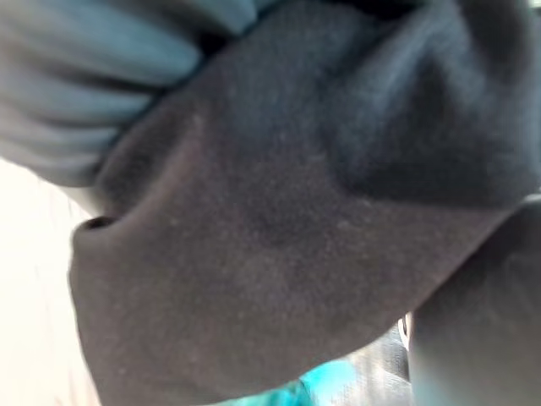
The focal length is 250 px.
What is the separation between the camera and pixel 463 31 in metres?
0.050

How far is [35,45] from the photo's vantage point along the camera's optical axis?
0.143 ft

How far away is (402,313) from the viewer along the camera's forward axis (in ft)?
0.205

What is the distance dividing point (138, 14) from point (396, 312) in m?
0.083

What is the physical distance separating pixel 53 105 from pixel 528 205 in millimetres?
102

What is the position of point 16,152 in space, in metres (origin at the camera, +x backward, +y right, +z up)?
(-0.062, -0.061, 0.015)

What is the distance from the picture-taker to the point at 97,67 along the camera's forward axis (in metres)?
0.050

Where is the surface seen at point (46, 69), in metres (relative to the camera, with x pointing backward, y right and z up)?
(-0.048, -0.042, 0.028)

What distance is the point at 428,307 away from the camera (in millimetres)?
68

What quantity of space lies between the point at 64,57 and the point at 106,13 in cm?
1.2

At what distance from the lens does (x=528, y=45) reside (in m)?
0.047

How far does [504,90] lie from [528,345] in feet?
0.167

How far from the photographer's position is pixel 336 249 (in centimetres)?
6.0

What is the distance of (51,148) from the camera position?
0.062 m

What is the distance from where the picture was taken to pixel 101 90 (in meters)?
0.055

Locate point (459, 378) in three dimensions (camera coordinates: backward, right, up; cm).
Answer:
(-6.1, 4.7, -4.0)

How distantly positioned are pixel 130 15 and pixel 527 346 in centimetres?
9.8
